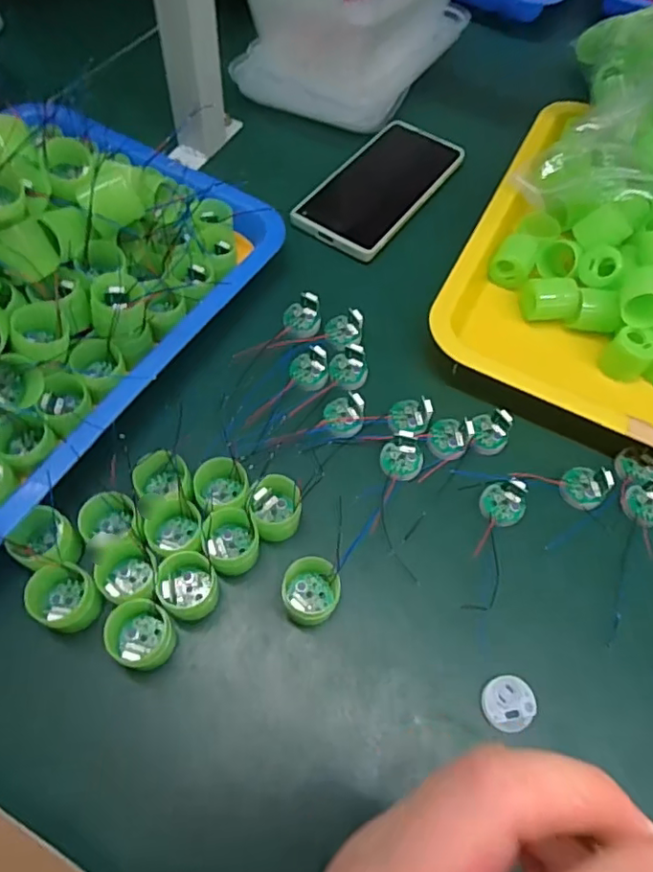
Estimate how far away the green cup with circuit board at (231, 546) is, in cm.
31.4
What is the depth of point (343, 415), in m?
0.352
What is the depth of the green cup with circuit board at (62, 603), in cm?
28.9
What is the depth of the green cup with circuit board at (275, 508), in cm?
32.2
